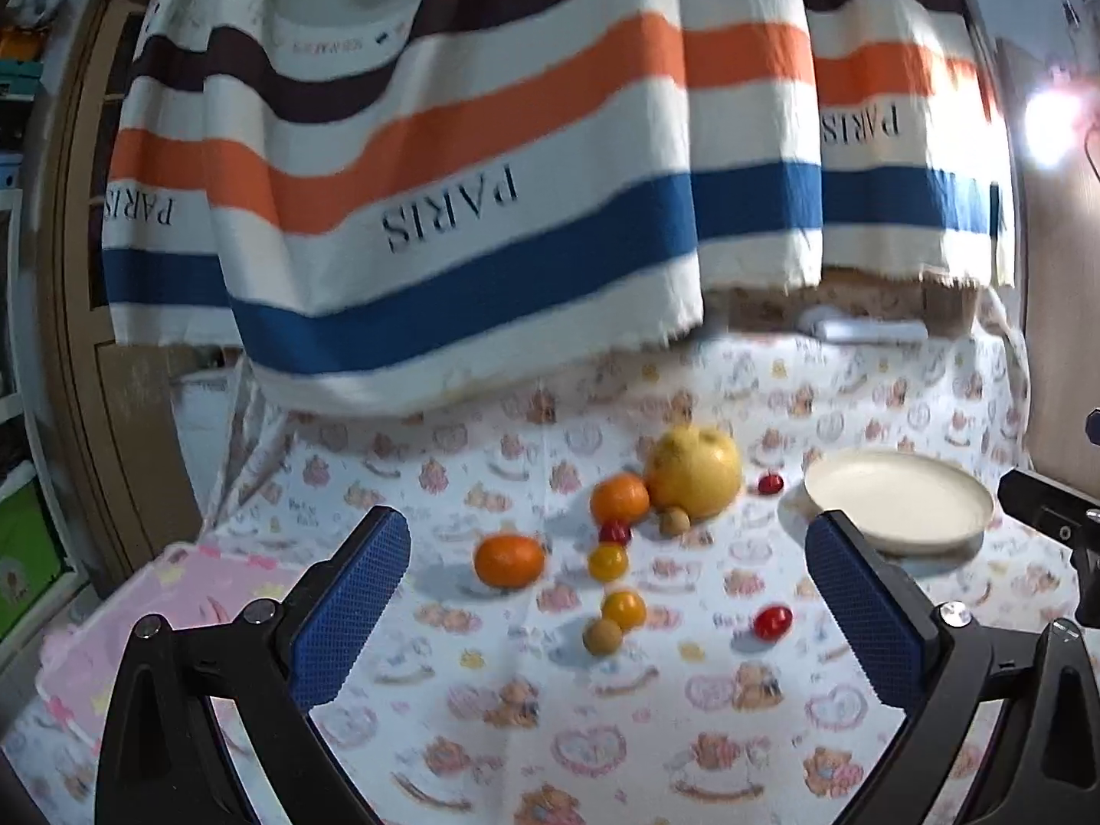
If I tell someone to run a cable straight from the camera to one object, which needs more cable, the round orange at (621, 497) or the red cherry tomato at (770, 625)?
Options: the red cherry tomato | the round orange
the round orange

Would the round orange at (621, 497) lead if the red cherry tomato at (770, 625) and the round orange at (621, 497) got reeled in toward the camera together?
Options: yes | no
no

